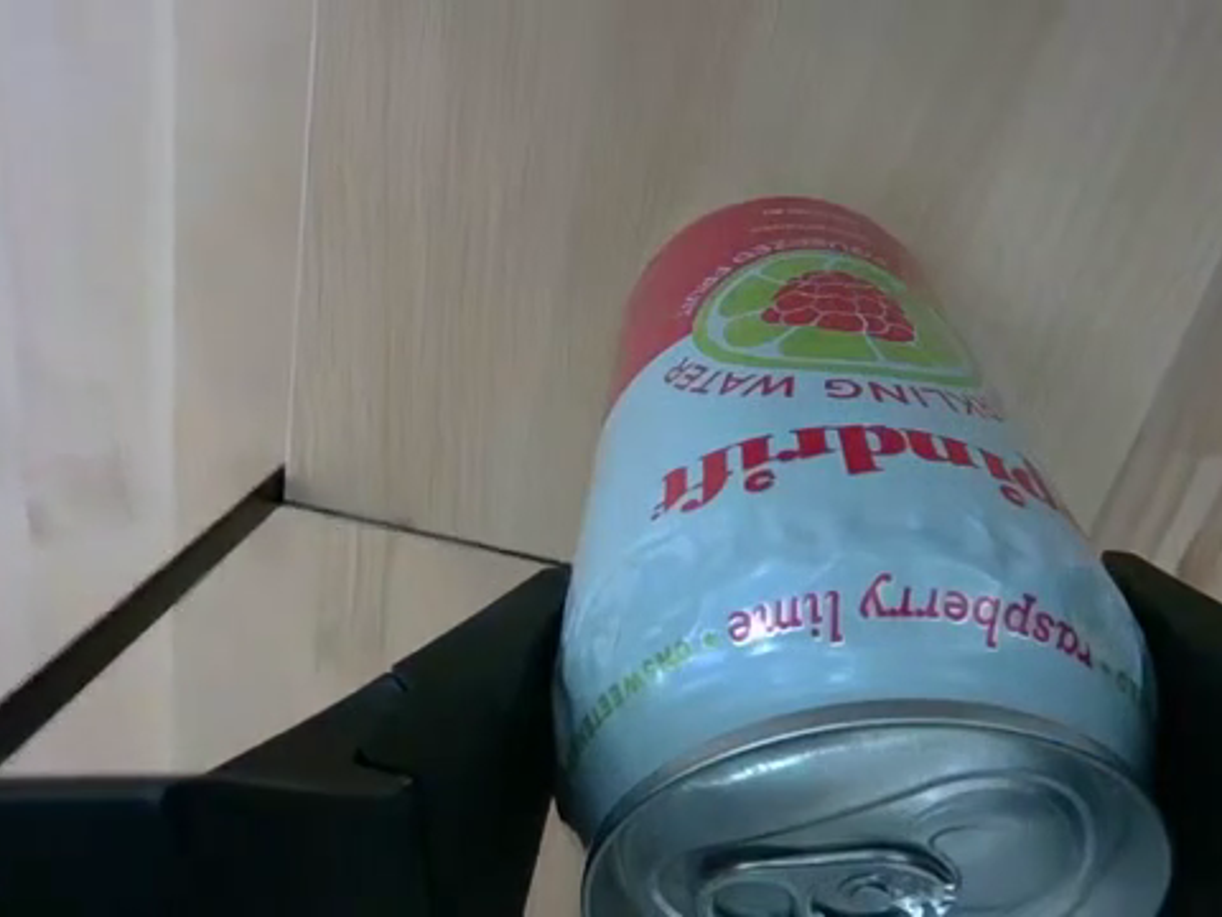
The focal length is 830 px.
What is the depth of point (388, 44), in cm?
16.5
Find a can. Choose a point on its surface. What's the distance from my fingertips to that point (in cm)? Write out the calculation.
Where the fingertips would meet: pixel (784, 609), depth ≈ 11.0 cm
Can: pixel (856, 561), depth ≈ 7.2 cm
Forward = object depth - fingertip depth = 7.2 - 11.0 = -3.8 cm
Right of the fingertips ≈ 0.3 cm
Down from the fingertips ≈ -1.1 cm
Distance = √(forward² + right² + down²) = √((-3.8)² + 0.3² + (-1.1)²) = 4.0 cm
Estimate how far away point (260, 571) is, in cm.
26.3
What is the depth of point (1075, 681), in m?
0.07
